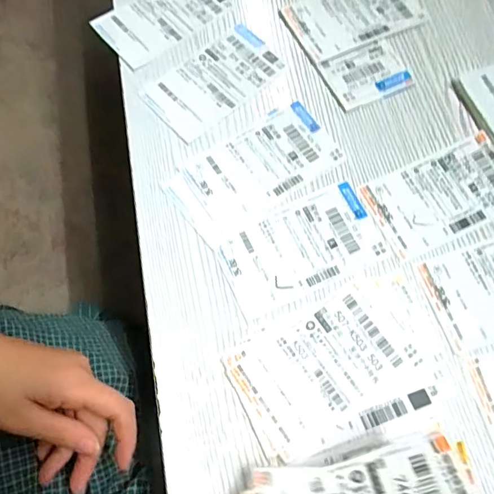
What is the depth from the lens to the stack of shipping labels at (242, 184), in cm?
38.3
